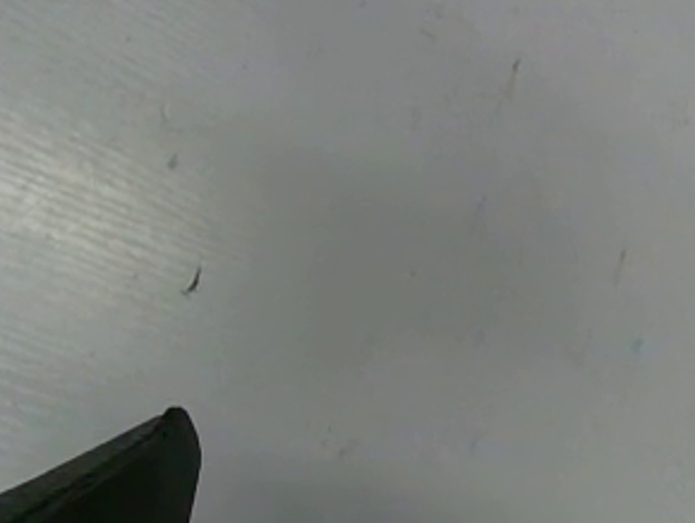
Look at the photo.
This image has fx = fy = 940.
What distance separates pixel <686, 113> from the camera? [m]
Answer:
It's about 0.380 metres away.
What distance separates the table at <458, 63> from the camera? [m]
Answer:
It's about 0.358 metres away.
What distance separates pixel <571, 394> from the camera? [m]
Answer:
It's about 0.361 metres away.
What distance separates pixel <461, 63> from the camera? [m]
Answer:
It's about 0.358 metres away.
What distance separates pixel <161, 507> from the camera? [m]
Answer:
It's about 0.138 metres away.
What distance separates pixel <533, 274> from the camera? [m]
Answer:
It's about 0.360 metres away.
